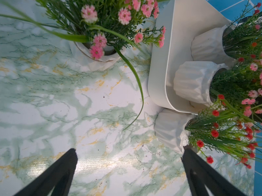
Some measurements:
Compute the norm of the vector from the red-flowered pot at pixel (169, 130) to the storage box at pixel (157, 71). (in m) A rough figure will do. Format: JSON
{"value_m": 0.12}
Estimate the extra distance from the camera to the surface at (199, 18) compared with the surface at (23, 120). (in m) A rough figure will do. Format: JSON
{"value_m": 0.12}
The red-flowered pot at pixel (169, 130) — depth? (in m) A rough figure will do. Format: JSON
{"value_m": 0.25}
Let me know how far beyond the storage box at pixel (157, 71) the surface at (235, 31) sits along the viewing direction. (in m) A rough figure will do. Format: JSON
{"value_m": 0.04}
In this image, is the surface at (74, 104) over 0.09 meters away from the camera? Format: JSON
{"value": true}
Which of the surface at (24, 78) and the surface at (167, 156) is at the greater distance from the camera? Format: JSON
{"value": "surface at (167, 156)"}
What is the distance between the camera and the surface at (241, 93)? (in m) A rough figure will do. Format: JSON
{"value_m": 0.20}
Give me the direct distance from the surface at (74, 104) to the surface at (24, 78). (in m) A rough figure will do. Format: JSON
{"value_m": 0.09}
